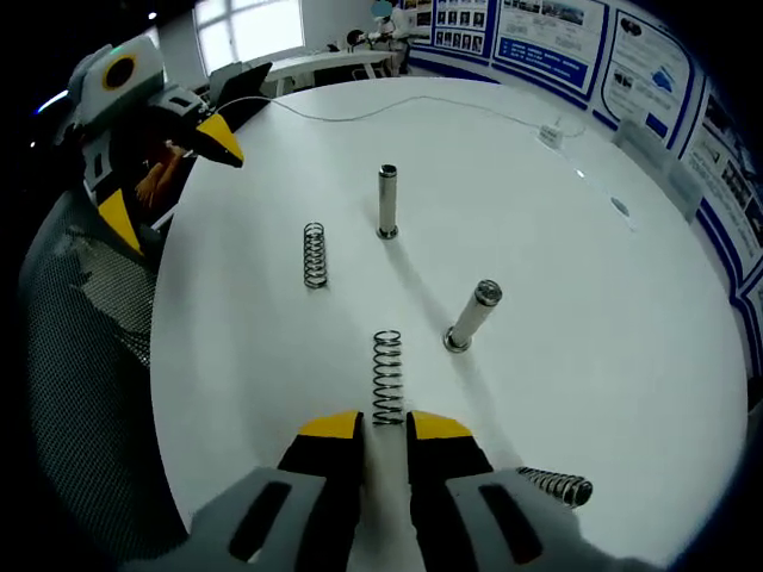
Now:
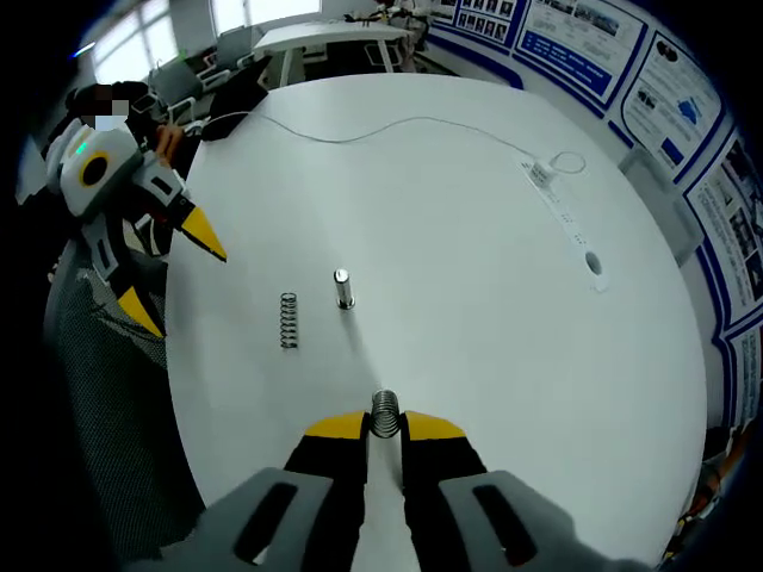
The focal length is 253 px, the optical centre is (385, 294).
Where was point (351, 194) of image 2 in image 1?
[371, 151]
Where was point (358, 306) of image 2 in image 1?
[400, 237]
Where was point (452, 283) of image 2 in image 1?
[499, 213]
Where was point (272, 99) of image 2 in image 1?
[274, 102]
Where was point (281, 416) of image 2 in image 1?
[305, 387]
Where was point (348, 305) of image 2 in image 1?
[390, 234]
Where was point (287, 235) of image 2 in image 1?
[307, 186]
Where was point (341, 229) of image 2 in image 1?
[367, 175]
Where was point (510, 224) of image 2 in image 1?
[536, 171]
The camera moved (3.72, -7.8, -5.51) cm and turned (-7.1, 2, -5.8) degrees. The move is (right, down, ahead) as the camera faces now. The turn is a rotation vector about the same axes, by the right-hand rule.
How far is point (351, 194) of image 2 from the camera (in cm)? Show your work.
Same point in image 1: (371, 151)
Lens distortion: too large to triangulate
Depth ≈ 29.6 cm
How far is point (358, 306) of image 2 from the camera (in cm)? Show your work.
Same point in image 1: (400, 237)
Lens distortion: small
With the camera's turn undone = (400, 237) rotated by (7.1, -2, 5.8) degrees = (399, 205)
Parallax in y = 205 − 306 = -101 px
Pixels from centre = 205 − 294 = -89 px
Depth = (focal length × move down − pixels from centre × move ahead) / parallax = (253 × (-7.8) − (-89) × (-5.51)) / (-101) = (-1973.4 − 490.39) / (-101) = -2463.79 / (-101) = 24.4 cm
